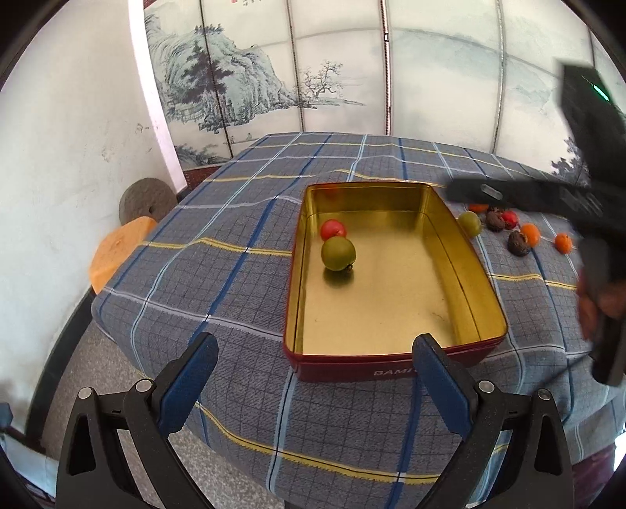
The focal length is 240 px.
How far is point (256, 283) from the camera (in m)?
0.258
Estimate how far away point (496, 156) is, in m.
0.529
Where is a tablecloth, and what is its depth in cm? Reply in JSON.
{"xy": [235, 251], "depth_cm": 30.1}
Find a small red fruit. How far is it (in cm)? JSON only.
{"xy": [333, 229], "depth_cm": 26.7}
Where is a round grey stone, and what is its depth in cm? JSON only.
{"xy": [147, 200], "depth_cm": 124.7}
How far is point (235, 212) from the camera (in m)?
0.362
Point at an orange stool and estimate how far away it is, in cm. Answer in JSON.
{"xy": [117, 251], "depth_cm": 61.8}
